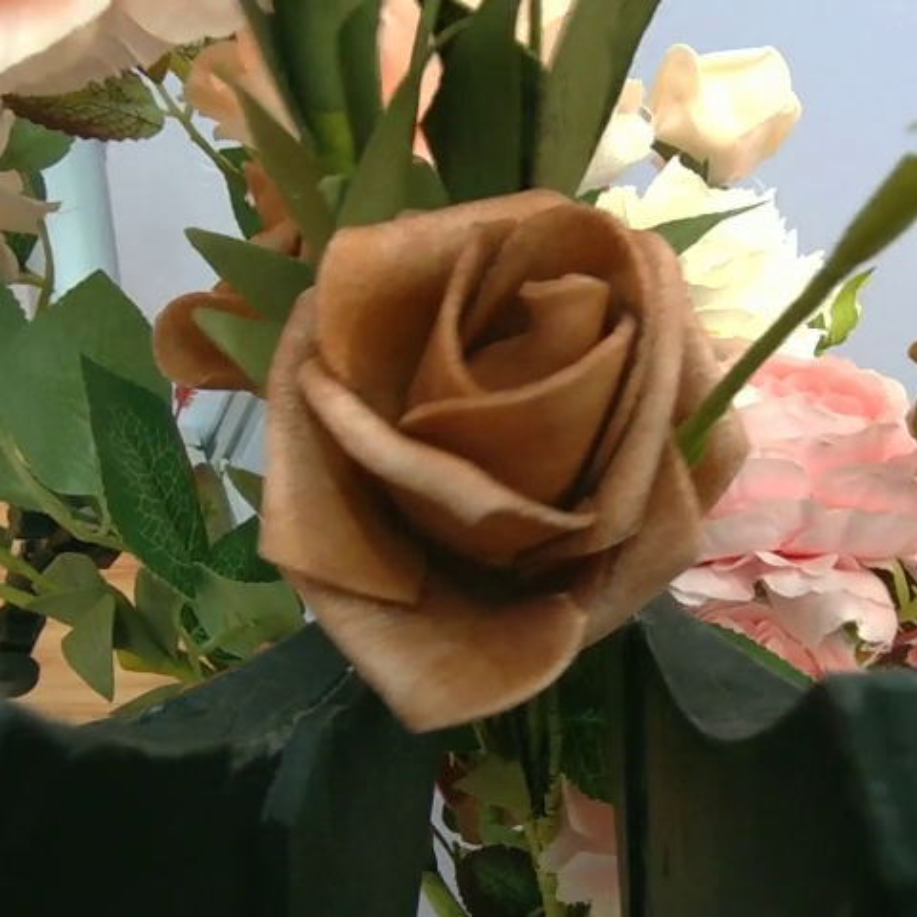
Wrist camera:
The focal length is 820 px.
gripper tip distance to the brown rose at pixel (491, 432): 8 cm.
